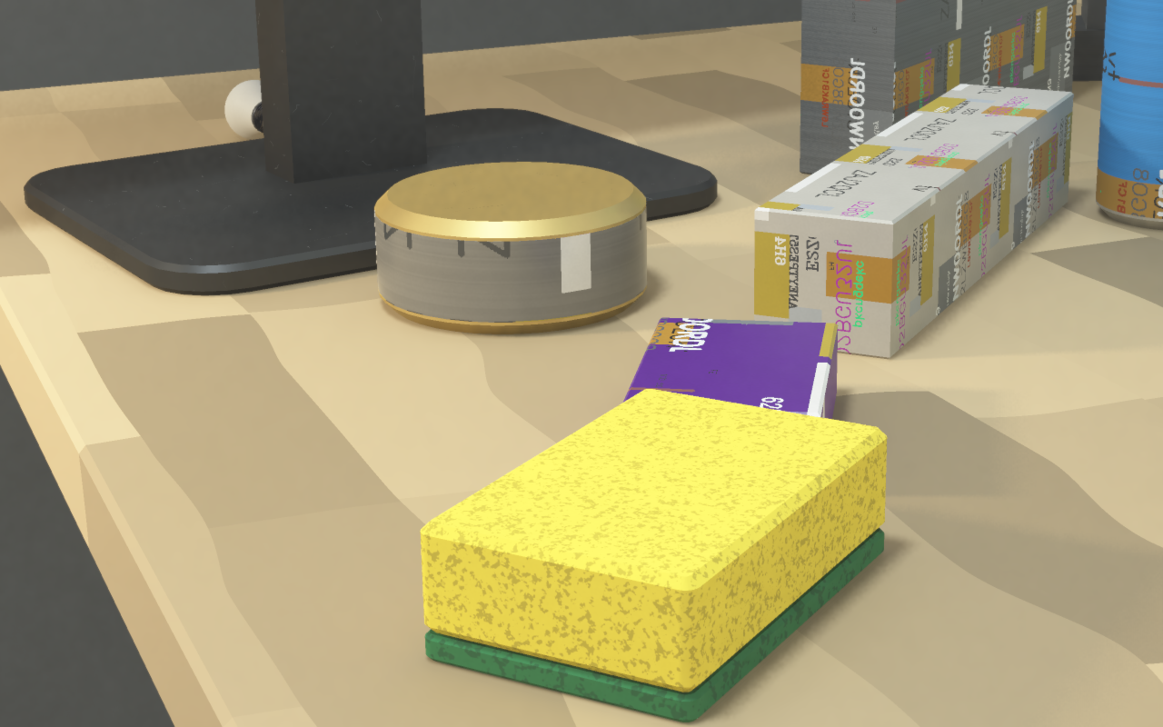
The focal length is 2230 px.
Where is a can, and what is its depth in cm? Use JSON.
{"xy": [511, 247], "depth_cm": 65.8}
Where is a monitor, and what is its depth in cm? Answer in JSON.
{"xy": [320, 161], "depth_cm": 81.9}
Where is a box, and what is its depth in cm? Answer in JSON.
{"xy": [913, 215], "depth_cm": 64.4}
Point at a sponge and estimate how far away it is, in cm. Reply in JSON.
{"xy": [655, 551], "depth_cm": 43.6}
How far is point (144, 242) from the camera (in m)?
0.74
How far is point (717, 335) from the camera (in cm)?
59.7
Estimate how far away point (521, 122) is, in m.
0.91
